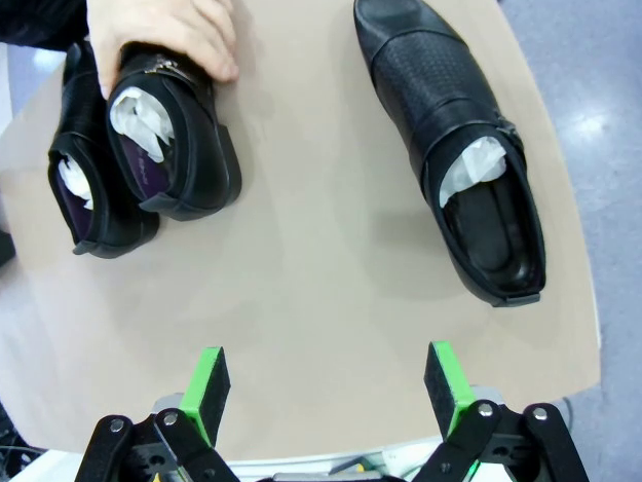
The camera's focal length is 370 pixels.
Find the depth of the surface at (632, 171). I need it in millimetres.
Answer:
946 millimetres.
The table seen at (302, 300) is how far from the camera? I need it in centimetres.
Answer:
35.7 centimetres.
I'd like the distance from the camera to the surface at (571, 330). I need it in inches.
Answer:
11.6 inches.
